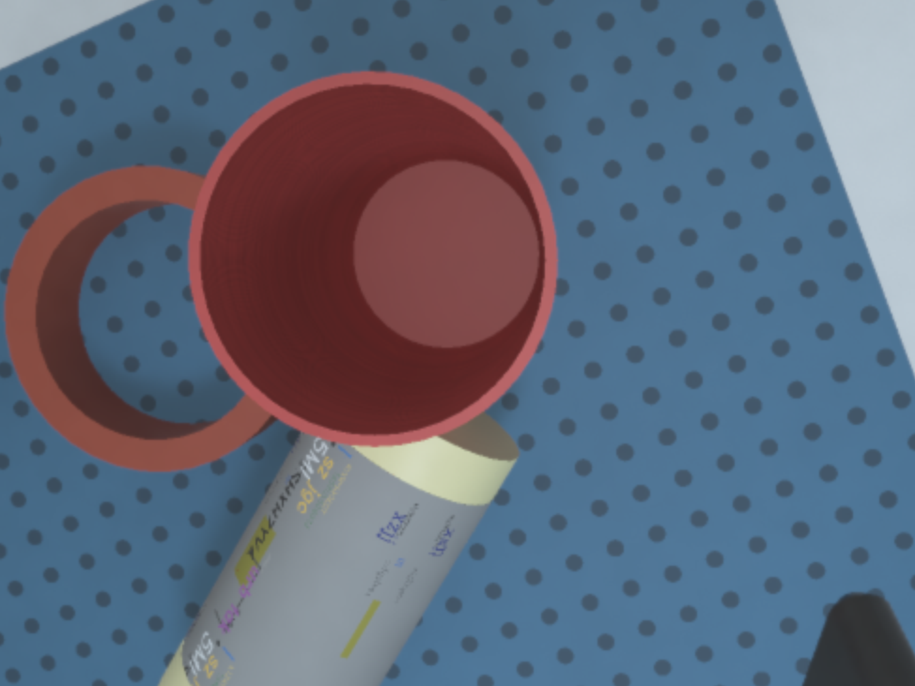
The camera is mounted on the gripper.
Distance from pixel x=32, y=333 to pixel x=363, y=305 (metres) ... 0.105
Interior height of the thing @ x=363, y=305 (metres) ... 0.111
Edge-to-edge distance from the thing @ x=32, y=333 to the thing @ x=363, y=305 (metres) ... 0.010
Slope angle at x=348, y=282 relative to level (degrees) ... 85
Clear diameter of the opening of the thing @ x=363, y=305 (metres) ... 0.069
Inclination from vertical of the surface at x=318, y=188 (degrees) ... 2
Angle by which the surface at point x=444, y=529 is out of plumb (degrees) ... 45
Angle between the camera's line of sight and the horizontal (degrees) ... 80
